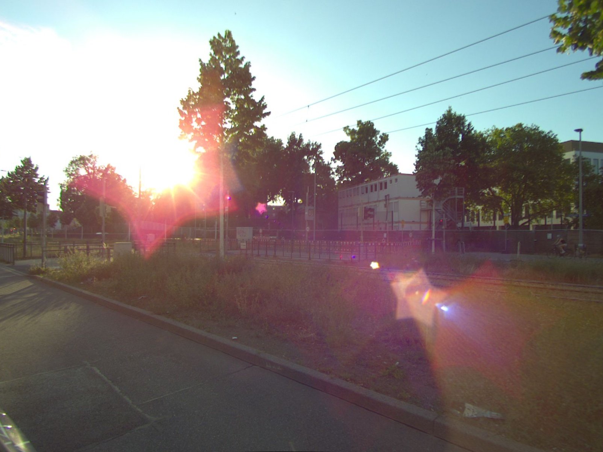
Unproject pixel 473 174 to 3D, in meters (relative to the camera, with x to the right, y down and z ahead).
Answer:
(23.14, -6.75, 51.52)

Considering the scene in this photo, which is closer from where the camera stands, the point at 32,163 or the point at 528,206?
the point at 32,163

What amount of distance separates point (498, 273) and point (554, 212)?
58020 millimetres

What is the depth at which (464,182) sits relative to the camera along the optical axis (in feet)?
169

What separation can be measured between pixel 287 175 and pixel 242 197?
27458mm

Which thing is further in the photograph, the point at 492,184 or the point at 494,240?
the point at 492,184

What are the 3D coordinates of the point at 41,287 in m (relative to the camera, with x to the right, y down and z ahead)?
(-7.19, 1.65, 10.18)

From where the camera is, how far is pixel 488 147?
54.3m

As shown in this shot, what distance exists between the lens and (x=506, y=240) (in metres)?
36.1

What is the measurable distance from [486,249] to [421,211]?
919 centimetres

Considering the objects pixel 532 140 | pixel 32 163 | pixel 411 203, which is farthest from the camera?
pixel 532 140

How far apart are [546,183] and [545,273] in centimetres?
4979

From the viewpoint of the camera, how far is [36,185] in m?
23.3

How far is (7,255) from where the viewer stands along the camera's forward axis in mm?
17647

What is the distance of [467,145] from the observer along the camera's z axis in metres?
50.9

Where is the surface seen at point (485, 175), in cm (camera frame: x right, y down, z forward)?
(2558, -686, 5319)

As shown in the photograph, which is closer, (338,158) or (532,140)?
(532,140)

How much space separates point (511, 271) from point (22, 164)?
2766 centimetres

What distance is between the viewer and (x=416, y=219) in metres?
45.2

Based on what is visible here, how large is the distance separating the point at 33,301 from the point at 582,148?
304 feet

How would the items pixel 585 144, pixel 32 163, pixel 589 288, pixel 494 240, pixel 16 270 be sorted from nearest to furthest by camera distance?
pixel 589 288 → pixel 16 270 → pixel 32 163 → pixel 494 240 → pixel 585 144

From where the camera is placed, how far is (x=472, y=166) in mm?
51393

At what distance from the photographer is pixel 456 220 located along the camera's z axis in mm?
44095
